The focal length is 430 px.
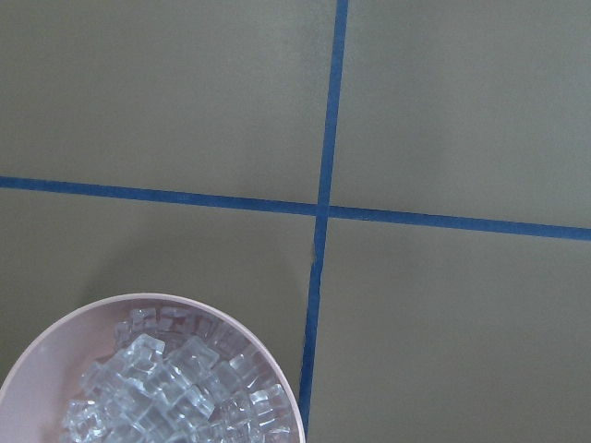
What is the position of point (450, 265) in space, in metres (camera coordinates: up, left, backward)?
(-0.038, -0.129, -0.358)

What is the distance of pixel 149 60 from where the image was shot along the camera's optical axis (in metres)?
0.381

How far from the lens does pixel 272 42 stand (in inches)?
14.87

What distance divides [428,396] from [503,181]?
0.624 ft

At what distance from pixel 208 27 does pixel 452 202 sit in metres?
0.264

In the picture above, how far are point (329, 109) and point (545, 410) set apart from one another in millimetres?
307

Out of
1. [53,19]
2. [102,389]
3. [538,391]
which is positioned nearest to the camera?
[102,389]

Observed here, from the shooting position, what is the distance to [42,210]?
375mm

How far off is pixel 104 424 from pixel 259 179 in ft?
0.718

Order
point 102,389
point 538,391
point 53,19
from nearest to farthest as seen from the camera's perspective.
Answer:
1. point 102,389
2. point 538,391
3. point 53,19

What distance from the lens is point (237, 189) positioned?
1.213 feet

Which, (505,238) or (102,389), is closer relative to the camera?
(102,389)

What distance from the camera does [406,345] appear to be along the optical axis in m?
0.355

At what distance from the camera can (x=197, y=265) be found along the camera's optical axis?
366 millimetres

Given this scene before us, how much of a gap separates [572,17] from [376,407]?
1.226ft

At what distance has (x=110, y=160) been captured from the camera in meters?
0.376

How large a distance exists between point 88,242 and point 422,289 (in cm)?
29.0

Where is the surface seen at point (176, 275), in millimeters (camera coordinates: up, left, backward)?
(-48, 103, -366)

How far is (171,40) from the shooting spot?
1.252ft

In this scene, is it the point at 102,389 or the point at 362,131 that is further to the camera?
the point at 362,131

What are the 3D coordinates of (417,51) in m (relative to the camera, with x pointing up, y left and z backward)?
(0.147, -0.106, -0.372)

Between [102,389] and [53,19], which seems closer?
[102,389]

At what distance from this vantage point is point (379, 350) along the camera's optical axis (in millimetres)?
355
